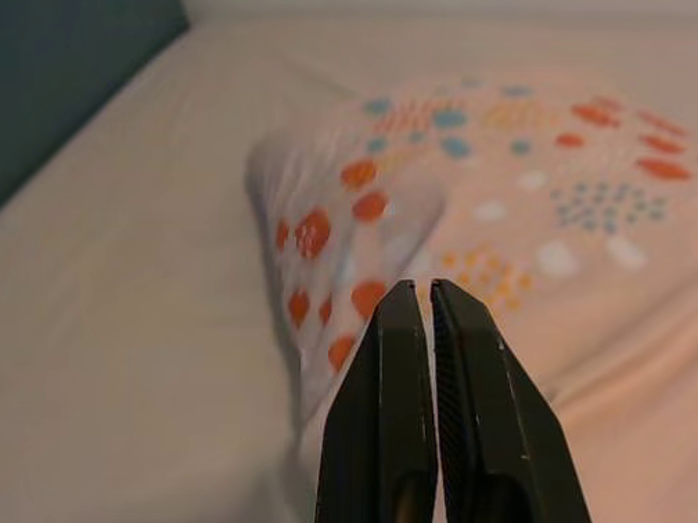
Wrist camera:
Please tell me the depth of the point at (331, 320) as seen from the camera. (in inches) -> 14.0 inches
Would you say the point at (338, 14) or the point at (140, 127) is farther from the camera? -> the point at (338, 14)
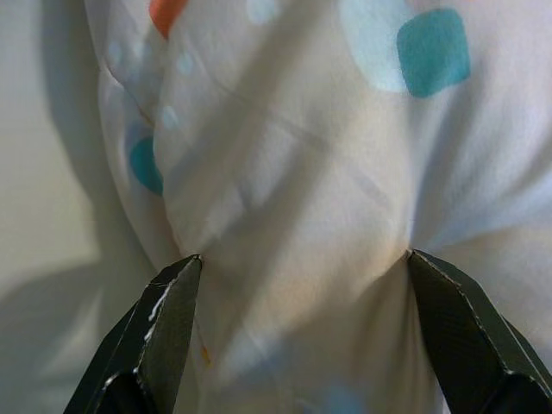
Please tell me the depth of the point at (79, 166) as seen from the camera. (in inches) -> 6.6 inches
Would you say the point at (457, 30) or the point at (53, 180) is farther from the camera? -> the point at (53, 180)
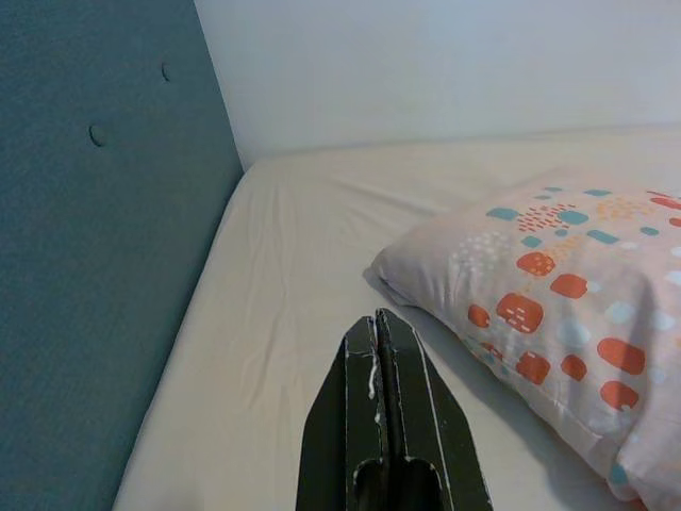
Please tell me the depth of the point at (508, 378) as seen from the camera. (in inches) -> 16.9 inches
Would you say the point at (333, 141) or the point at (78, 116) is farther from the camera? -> the point at (333, 141)
